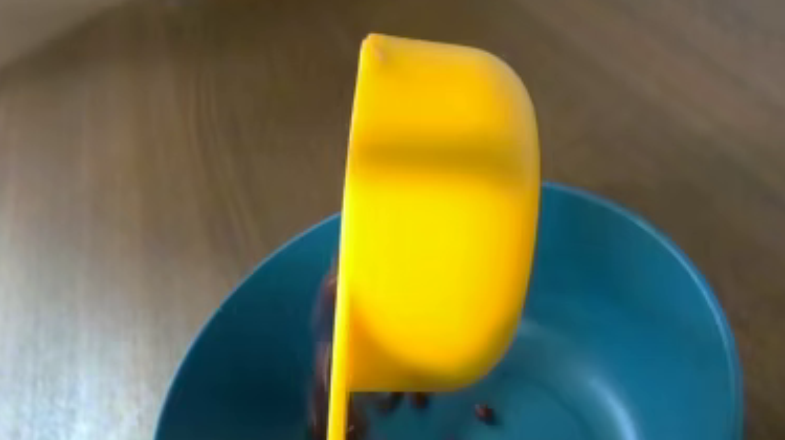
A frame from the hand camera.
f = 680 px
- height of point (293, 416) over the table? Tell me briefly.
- Measured up from the table, point (293, 416) is at 0.053 m.
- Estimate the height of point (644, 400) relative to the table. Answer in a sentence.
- Relative to the table, the height of point (644, 400) is 0.057 m.
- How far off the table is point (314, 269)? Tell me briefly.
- Point (314, 269) is 0.089 m above the table.
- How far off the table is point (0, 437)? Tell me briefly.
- Point (0, 437) is 0.000 m above the table.
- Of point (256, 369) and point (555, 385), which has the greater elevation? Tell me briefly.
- Of point (256, 369) and point (555, 385), point (256, 369) is higher.
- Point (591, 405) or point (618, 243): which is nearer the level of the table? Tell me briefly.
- Of point (591, 405) and point (618, 243), point (591, 405) is lower.
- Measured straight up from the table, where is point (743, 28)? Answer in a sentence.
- Relative to the table, the height of point (743, 28) is 0.000 m.
